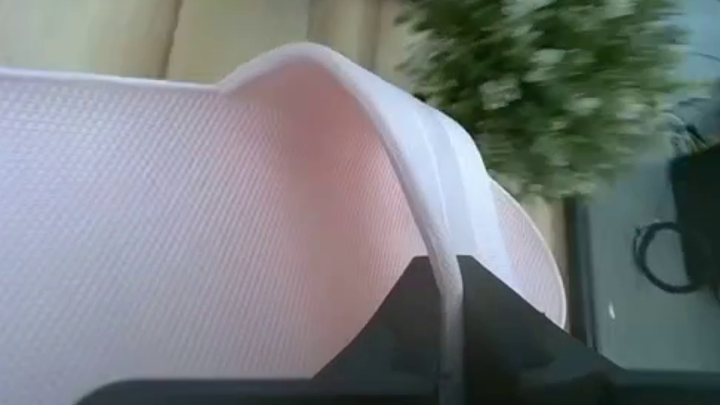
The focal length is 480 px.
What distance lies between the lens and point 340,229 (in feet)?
0.481

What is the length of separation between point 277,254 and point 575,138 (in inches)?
7.32

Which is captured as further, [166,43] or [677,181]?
[677,181]

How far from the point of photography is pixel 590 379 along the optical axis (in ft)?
0.143

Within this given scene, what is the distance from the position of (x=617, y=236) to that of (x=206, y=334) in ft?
6.541

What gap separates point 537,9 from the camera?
0.762 feet

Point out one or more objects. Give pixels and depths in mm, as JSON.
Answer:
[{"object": "slide", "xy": [151, 217], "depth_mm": 146}]

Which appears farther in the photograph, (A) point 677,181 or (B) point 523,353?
(A) point 677,181

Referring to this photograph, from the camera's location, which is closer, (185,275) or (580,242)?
(185,275)

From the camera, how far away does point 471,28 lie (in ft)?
0.826

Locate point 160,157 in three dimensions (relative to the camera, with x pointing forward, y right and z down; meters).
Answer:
(0.149, -0.059, -0.013)

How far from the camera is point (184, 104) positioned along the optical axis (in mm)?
153

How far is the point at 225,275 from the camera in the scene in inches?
5.81

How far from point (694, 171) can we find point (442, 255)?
2.418 metres

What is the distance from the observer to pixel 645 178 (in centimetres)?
200.6

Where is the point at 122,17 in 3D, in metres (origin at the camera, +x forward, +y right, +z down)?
(0.321, -0.153, -0.120)

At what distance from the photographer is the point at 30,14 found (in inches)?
11.67

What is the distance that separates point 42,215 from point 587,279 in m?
0.452
